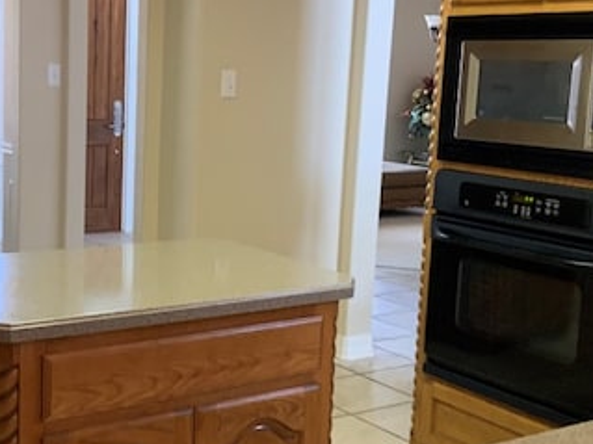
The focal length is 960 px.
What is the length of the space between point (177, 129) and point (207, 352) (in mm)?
2273

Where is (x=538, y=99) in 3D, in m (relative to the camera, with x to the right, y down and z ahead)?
(0.70, -0.36, 2.86)

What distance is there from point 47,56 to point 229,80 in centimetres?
166

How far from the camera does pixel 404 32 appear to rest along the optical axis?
34.9 feet

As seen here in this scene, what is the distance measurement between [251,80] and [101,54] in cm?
338

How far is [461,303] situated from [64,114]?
3032mm

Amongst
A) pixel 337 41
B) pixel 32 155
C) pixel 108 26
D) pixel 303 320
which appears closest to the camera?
pixel 303 320

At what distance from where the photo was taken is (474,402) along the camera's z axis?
3134 mm

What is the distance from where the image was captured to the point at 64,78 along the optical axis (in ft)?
17.5

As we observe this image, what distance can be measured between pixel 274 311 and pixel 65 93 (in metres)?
3.59

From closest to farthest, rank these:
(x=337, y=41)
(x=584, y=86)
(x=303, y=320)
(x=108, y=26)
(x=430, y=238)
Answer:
(x=303, y=320)
(x=584, y=86)
(x=430, y=238)
(x=337, y=41)
(x=108, y=26)

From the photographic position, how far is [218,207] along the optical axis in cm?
417

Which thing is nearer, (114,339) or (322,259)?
(114,339)

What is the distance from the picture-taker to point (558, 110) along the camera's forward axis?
9.17ft

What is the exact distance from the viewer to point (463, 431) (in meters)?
3.19

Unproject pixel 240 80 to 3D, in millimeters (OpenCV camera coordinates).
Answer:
(-242, -610, 4137)

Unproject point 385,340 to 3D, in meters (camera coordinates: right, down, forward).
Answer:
(0.46, 0.62, 5.08)

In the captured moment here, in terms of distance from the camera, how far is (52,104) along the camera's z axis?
5.37 metres

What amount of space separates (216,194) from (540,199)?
5.47 ft

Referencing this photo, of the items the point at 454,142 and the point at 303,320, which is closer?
the point at 303,320

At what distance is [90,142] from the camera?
729cm

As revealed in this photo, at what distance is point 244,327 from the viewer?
2.08m

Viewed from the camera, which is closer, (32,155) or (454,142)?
(454,142)
